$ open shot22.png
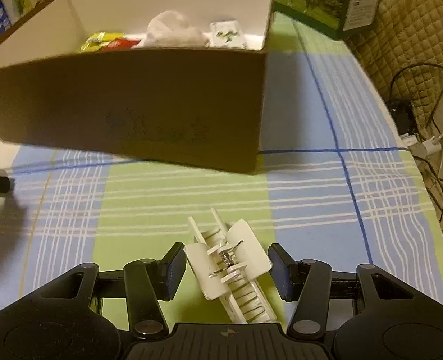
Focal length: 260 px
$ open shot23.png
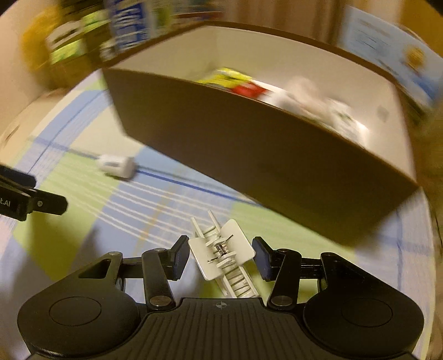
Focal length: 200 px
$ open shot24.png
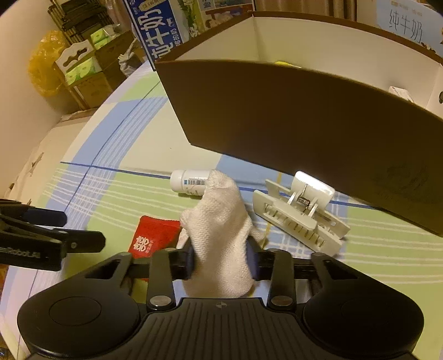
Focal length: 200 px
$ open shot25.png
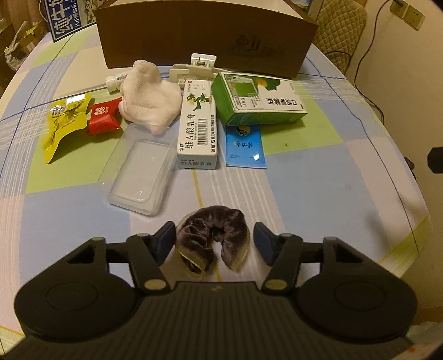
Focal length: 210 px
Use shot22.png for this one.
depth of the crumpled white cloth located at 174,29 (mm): 276
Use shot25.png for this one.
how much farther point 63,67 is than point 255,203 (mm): 88
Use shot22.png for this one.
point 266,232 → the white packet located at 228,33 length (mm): 258
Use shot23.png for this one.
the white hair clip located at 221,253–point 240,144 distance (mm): 82
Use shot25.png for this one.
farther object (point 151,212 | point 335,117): point 335,117
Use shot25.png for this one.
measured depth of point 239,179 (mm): 216
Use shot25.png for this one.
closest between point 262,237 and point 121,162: point 262,237
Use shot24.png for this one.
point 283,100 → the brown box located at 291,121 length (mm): 20
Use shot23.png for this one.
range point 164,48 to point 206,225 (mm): 267
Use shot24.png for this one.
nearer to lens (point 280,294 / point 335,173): point 280,294
